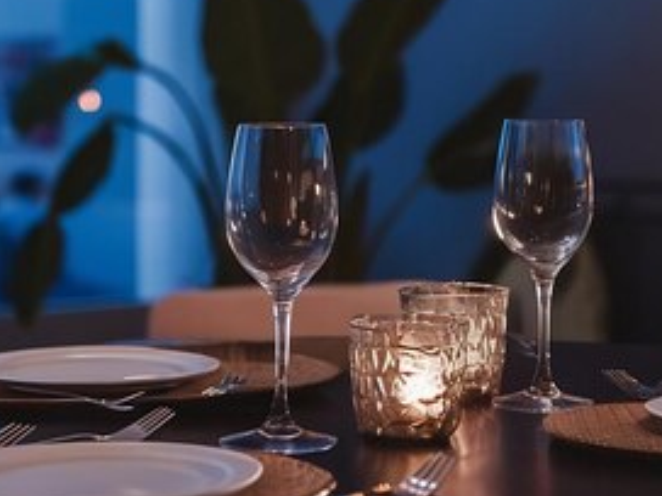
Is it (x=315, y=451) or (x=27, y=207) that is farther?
(x=27, y=207)

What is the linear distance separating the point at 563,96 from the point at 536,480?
3244mm

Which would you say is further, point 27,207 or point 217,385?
point 27,207

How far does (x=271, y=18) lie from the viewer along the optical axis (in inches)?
170

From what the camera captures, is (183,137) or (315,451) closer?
(315,451)

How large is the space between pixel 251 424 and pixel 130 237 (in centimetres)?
367

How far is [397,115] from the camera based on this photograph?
4.55m

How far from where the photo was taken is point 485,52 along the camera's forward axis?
462 cm

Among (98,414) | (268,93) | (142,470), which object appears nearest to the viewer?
(142,470)

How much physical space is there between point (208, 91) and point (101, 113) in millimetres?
354

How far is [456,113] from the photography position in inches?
186

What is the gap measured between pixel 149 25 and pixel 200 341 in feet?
10.8

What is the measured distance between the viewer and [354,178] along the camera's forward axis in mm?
5017

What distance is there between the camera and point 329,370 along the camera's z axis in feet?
5.43

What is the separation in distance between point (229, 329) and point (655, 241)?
201 centimetres

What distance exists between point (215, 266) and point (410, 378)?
11.0 ft

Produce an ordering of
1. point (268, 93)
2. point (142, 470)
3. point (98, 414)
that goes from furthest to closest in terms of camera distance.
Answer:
1. point (268, 93)
2. point (98, 414)
3. point (142, 470)

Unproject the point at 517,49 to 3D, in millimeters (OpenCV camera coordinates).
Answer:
(459, -489, 4533)

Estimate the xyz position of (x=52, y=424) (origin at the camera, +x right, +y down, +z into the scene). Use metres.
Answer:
(-0.22, 0.14, 1.47)

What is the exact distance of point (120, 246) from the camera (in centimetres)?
509

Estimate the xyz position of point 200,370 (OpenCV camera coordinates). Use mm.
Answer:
(-113, 107, 1615)

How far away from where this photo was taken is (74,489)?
116cm

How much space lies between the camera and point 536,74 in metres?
4.33
